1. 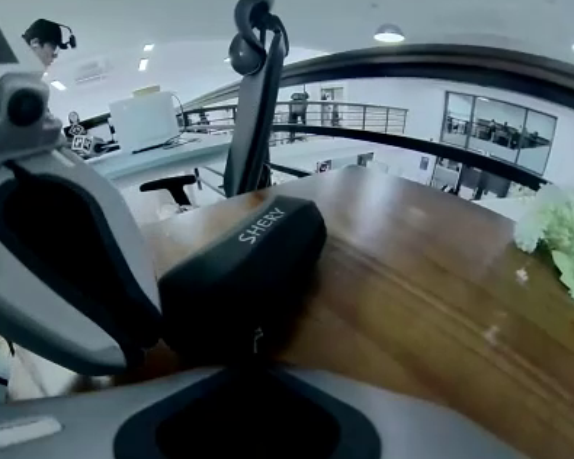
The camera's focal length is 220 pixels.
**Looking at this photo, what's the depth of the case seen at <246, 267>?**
11.1 centimeters or so.

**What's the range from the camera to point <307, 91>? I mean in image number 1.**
Point <307, 91> sits about 445.8 centimeters away.

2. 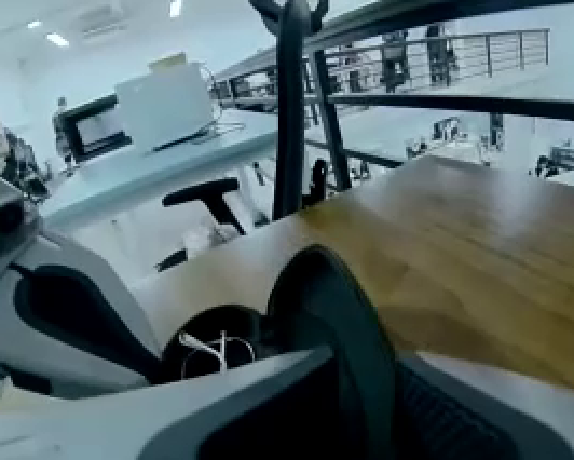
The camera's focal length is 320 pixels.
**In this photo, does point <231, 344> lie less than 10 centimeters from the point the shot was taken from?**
nope

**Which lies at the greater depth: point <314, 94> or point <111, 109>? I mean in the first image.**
Point <314, 94> is farther.

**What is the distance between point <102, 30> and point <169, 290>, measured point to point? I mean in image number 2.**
Best guess: 545.2 centimeters.

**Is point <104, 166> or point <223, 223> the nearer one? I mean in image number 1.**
Point <223, 223>, by the look of it.

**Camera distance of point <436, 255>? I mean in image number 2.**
25.1 centimeters.

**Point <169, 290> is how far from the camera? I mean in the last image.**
33.7 centimeters or so.

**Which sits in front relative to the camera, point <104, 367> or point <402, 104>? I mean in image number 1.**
Point <104, 367> is nearer the lens.

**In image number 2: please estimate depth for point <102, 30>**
The camera is 415.3 centimeters from point <102, 30>.

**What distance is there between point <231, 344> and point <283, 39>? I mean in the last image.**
My estimate is 35.5 centimeters.

